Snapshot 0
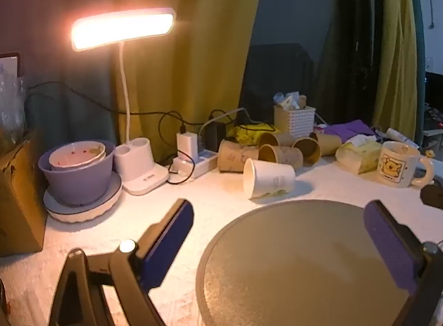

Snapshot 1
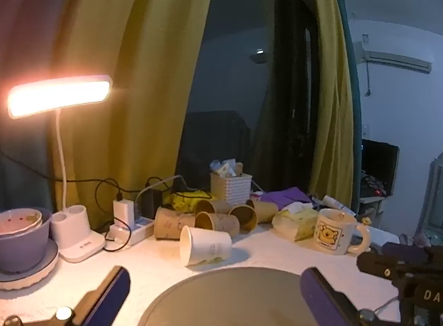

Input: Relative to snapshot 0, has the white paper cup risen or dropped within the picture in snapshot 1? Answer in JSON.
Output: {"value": "dropped"}
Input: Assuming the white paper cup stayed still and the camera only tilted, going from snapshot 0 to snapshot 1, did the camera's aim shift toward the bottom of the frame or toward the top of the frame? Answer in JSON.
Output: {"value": "toward the top of the frame"}
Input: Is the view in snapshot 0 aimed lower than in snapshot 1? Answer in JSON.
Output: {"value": "yes"}
